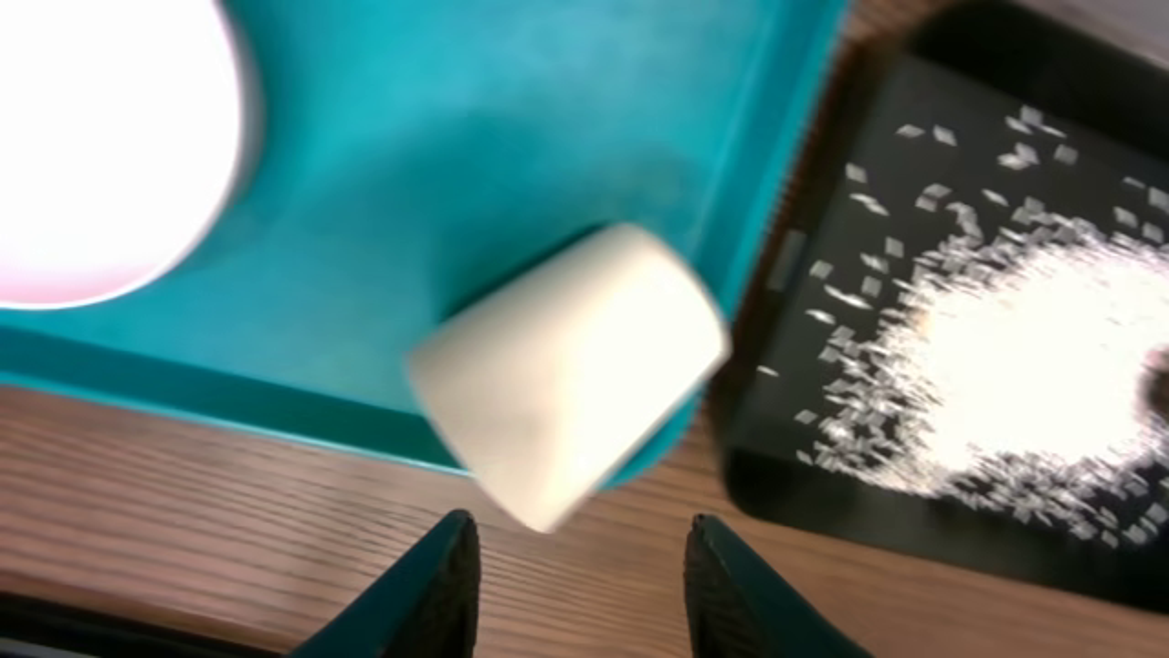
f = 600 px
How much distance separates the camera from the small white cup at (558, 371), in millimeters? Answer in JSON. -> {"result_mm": 169}
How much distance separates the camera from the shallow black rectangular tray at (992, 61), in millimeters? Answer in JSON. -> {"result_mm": 205}
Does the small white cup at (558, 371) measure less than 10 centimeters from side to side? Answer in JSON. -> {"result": true}
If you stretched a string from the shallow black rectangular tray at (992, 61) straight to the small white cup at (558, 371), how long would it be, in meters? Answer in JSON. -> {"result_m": 0.187}
